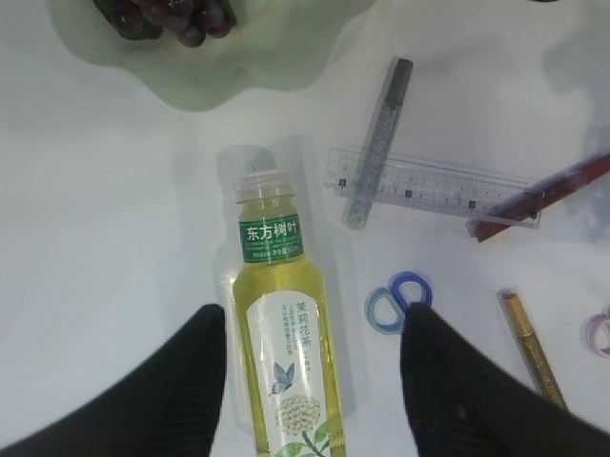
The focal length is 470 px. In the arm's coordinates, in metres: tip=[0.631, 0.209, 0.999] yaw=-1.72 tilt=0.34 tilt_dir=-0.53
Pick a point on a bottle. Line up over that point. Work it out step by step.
Bottle: at (278, 288)
Spot straight below the gripper: (272, 248)
Gap right in the picture: about 0.003 m
Gap up in the picture: about -0.023 m
Picture right, in the arm's axes = (cos(yaw), sin(yaw)) = (cos(-1.72), sin(-1.72)) = (-0.149, -0.989)
Picture up, in the arm's axes = (-sin(yaw), cos(yaw)) = (0.989, -0.149)
Move = gap right * picture right + gap up * picture up = 0.003 * (-0.149, -0.989) + (-0.023) * (0.989, -0.149) = (-0.023, 0.000) m
Goal = tip + move = (0.631, 0.209) + (-0.023, 0.000) = (0.608, 0.209) m
Length of the move = sqrt((-0.023)^2 + 0.000^2) = 0.023 m
Lined up before moving (within 0.02 m)? 0.023 >= 0.02, so no
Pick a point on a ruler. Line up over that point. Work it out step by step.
Ruler: at (443, 188)
Spot straight below the gripper: (272, 248)
Gap right in the picture: about 0.133 m
Gap up in the picture: about 0.040 m
Picture right, in the arm's axes = (cos(yaw), sin(yaw)) = (cos(-1.72), sin(-1.72)) = (-0.149, -0.989)
Picture up, in the arm's axes = (-sin(yaw), cos(yaw)) = (0.989, -0.149)
Move = gap right * picture right + gap up * picture up = 0.133 * (-0.149, -0.989) + 0.040 * (0.989, -0.149) = (0.020, -0.137) m
Goal = tip + move = (0.631, 0.209) + (0.020, -0.137) = (0.651, 0.072) m
Length of the move = sqrt(0.020^2 + (-0.137)^2) = 0.138 m
Lined up before moving (within 0.02 m)? 0.138 >= 0.02, so no
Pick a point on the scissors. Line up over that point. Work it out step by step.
Scissors: at (393, 294)
Spot straight below the gripper: (272, 248)
Gap right in the picture: about 0.094 m
Gap up in the picture: about -0.041 m
Picture right, in the arm's axes = (cos(yaw), sin(yaw)) = (cos(-1.72), sin(-1.72)) = (-0.149, -0.989)
Picture up, in the arm's axes = (-sin(yaw), cos(yaw)) = (0.989, -0.149)
Move = gap right * picture right + gap up * picture up = 0.094 * (-0.149, -0.989) + (-0.041) * (0.989, -0.149) = (-0.055, -0.087) m
Goal = tip + move = (0.631, 0.209) + (-0.055, -0.087) = (0.576, 0.122) m
Length of the move = sqrt((-0.055)^2 + (-0.087)^2) = 0.103 m
Lined up before moving (within 0.02 m)? 0.103 >= 0.02, so no
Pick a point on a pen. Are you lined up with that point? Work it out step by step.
Pen: at (537, 361)
Spot straight below the gripper: (272, 248)
Gap right in the picture: about 0.208 m
Gap up in the picture: about -0.094 m
Picture right, in the arm's axes = (cos(yaw), sin(yaw)) = (cos(-1.72), sin(-1.72)) = (-0.149, -0.989)
Picture up, in the arm's axes = (-sin(yaw), cos(yaw)) = (0.989, -0.149)
Move = gap right * picture right + gap up * picture up = 0.208 * (-0.149, -0.989) + (-0.094) * (0.989, -0.149) = (-0.124, -0.192) m
Goal = tip + move = (0.631, 0.209) + (-0.124, -0.192) = (0.507, 0.017) m
Length of the move = sqrt((-0.124)^2 + (-0.192)^2) = 0.229 m
Lined up (within 0.02 m)? 0.229 >= 0.02, so no
